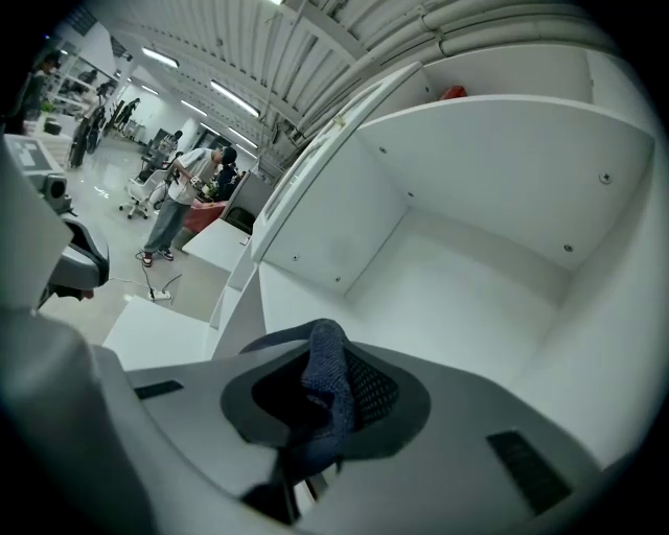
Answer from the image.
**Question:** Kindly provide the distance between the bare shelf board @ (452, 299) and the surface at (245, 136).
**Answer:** 534.2 cm

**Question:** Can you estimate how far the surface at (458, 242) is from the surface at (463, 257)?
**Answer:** 3.4 cm

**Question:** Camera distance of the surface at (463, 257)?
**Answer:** 25.2 cm

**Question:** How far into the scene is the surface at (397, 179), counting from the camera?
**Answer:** 30.9 cm

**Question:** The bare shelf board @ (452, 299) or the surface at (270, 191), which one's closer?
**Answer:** the bare shelf board @ (452, 299)

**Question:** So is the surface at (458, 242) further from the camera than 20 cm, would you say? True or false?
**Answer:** true

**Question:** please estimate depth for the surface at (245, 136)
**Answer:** 328.8 cm

